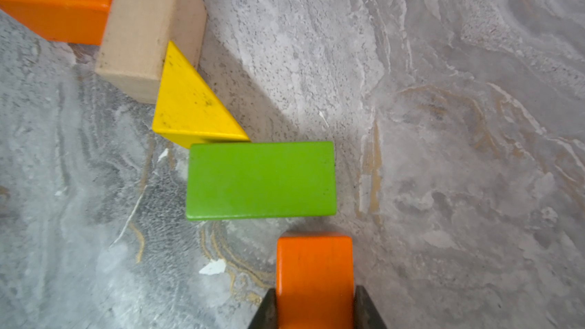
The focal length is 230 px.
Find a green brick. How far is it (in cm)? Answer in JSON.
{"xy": [249, 180], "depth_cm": 9.5}
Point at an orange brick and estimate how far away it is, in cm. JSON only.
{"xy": [313, 263], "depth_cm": 8.4}
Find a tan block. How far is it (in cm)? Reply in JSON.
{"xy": [157, 7], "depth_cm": 10.7}
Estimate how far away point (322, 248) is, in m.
0.085
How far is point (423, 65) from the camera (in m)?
0.140
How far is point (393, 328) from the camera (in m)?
0.114
